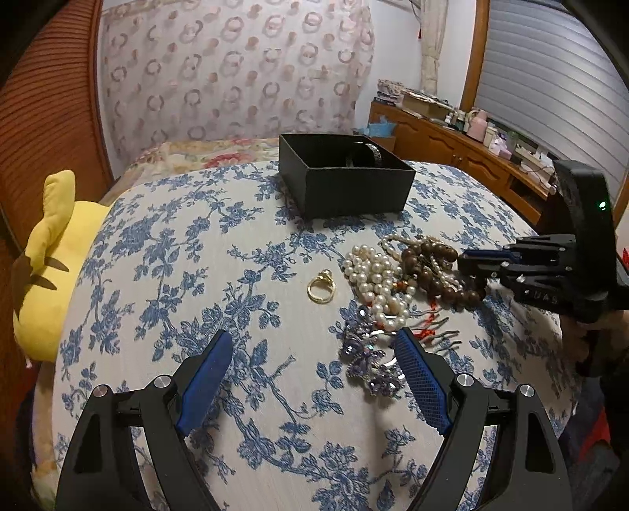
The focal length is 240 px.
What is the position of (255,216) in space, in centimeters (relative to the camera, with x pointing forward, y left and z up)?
(24.2, 6.1, 5.3)

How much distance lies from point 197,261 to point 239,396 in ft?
0.396

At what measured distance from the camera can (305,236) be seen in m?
0.226

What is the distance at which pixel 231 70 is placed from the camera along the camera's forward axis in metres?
1.350

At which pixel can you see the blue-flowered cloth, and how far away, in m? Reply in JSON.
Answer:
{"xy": [197, 256], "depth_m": 0.196}

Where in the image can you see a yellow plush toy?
[51, 267]

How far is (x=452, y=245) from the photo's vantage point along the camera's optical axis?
24.4cm

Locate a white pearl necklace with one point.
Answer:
(374, 275)

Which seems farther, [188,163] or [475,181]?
[188,163]

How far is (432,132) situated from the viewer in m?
1.380

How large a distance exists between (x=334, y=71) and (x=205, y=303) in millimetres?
2224

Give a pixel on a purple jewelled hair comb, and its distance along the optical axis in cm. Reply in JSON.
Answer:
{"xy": [370, 362], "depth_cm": 13.4}

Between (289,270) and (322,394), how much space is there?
0.101 meters

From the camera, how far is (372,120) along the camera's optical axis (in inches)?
77.61

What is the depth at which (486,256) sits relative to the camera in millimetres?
189

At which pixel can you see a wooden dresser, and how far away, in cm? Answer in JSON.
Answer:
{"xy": [452, 146], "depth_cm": 125.9}

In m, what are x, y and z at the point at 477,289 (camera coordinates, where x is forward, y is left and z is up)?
(0.189, -0.154, -0.021)

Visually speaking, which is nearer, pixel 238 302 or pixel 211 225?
pixel 238 302

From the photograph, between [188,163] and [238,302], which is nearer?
[238,302]

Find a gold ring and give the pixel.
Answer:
(321, 287)

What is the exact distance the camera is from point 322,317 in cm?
16.7

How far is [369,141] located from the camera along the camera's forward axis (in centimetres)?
30.7

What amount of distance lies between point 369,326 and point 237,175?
0.269m
